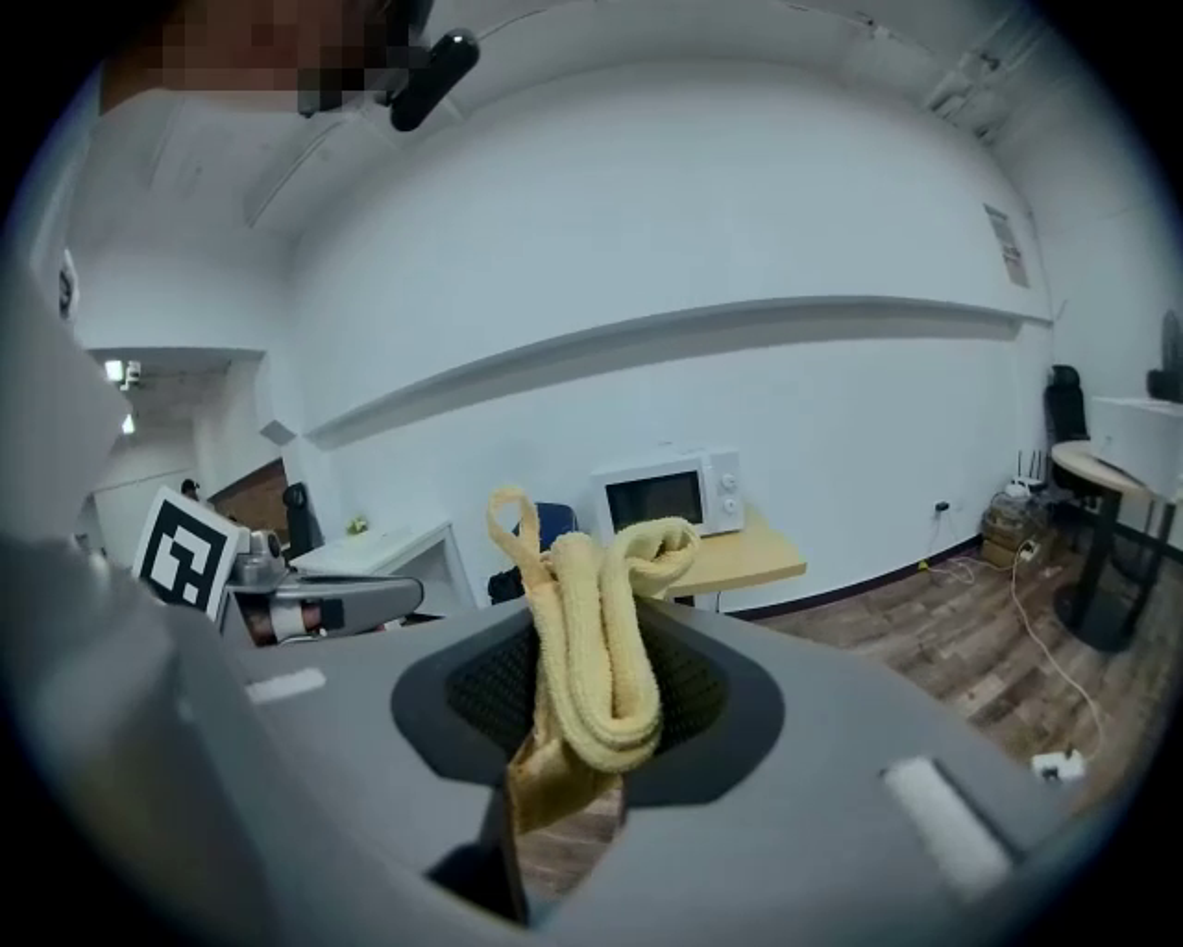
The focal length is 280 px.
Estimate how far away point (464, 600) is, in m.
1.502
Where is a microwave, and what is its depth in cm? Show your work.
Pixel: (695, 485)
Edge pixels: (595, 498), (743, 490)
Size in pixels = √((743 − 595)² + (498 − 490)²) = 148 px
Actual size ≈ 43.8 cm
Depth = focal length × actual size ÷ size in pixels = 280 × 43.8 ÷ 148 = 82.9 cm
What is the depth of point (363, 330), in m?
1.200
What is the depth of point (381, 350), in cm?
119.5
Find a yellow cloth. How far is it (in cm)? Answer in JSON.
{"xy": [594, 578], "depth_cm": 8.4}
